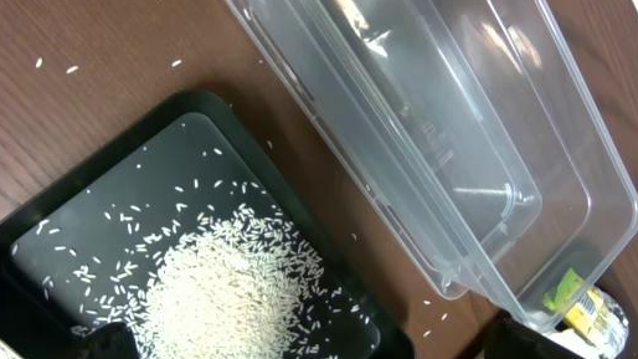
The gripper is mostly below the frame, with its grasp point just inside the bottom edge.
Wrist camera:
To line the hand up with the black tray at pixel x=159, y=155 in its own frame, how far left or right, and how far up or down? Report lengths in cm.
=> left by 10.3 cm, then down by 2.4 cm
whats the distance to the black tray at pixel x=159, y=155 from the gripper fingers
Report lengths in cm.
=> ~22.2 cm
